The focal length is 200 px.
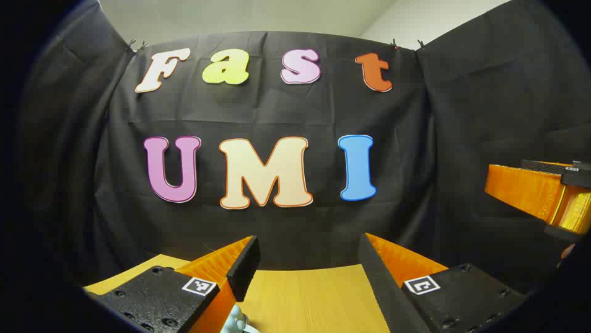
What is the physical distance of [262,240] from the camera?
72.2 cm

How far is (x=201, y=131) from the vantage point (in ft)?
2.387

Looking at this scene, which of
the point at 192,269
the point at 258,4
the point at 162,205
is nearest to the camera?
the point at 192,269

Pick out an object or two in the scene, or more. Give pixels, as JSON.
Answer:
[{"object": "wooden tabletop", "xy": [311, 302]}]

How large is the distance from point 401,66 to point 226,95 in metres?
0.990

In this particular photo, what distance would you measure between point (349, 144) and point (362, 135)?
0.086 meters

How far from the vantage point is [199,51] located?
2.533ft

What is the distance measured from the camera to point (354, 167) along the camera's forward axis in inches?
30.01

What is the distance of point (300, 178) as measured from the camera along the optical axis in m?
0.723

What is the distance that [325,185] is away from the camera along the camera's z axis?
749mm

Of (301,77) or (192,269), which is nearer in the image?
(192,269)

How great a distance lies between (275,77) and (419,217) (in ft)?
3.176

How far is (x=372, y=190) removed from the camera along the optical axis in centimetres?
75.7

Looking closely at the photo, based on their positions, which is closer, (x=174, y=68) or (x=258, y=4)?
(x=174, y=68)

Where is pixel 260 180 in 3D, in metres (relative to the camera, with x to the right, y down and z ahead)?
(-0.127, 0.060, 0.710)

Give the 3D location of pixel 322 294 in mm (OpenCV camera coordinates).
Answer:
(83, 530, 571)

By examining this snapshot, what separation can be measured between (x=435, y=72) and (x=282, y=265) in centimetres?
136.6

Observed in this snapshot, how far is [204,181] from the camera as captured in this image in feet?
2.340
